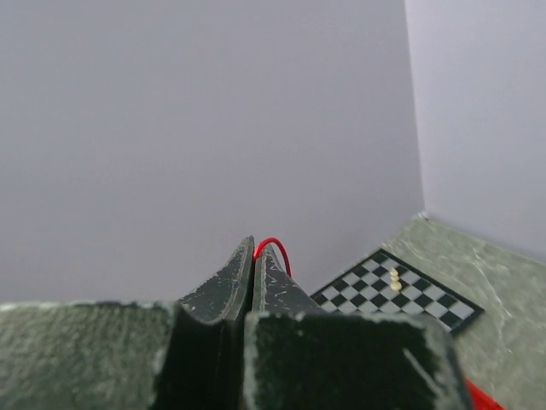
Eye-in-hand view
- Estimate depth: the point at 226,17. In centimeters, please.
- The camera is 60.1 cm from the point at 226,17.
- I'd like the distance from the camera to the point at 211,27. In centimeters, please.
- It's about 59.5 cm away.
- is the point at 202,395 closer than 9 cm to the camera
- Yes
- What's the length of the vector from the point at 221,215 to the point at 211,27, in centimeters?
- Best guess: 36.7 cm.
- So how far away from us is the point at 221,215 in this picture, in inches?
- Close to 28.9 in.
